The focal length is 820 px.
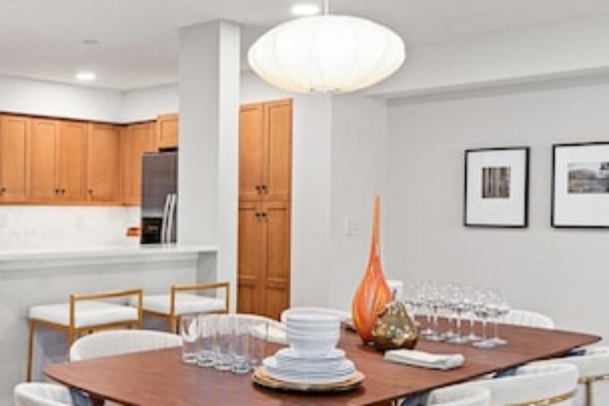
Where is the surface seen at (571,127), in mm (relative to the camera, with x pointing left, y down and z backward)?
(-1658, -482, -5466)

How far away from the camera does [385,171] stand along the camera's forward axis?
21.0 ft

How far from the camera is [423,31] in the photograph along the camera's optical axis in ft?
17.3

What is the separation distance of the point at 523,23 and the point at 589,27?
0.36m

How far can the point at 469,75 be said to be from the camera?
5.48m

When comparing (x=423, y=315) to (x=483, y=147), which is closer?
(x=423, y=315)

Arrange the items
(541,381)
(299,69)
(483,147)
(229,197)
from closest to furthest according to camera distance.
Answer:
(541,381) → (299,69) → (229,197) → (483,147)

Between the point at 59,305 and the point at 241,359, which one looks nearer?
the point at 241,359

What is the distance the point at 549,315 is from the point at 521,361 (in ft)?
8.39

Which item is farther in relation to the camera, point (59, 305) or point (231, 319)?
point (59, 305)

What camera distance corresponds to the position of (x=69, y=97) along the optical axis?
7.36 metres

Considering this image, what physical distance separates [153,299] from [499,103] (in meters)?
2.76

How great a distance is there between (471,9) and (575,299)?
1.99 metres

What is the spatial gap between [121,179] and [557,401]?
19.1 feet

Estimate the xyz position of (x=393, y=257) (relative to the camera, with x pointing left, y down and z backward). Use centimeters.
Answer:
(-65, 41, -635)

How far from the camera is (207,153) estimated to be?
4.97 metres

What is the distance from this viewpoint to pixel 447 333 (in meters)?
3.56

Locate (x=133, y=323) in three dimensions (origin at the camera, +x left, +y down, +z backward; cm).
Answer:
(88, 62, -413)

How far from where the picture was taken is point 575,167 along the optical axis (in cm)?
544

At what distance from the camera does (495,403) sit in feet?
8.37

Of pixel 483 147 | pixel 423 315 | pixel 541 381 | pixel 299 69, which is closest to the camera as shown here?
pixel 541 381

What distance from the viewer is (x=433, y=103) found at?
613cm

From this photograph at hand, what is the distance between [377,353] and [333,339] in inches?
25.5
